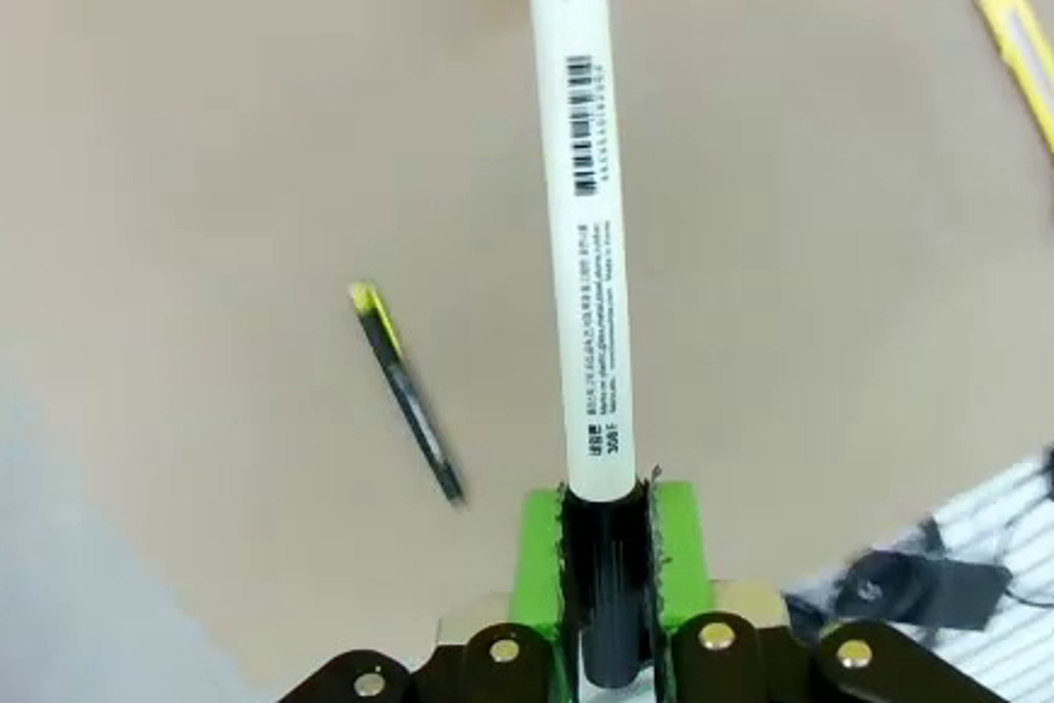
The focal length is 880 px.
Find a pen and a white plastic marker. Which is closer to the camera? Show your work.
Pen: at (379, 328), depth: about 45.3 cm
White plastic marker: at (577, 105), depth: about 11.1 cm
Depths: 11.1 < 45.3
Closer: white plastic marker
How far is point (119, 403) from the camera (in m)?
0.493
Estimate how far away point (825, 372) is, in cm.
44.5
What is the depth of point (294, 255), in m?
0.453
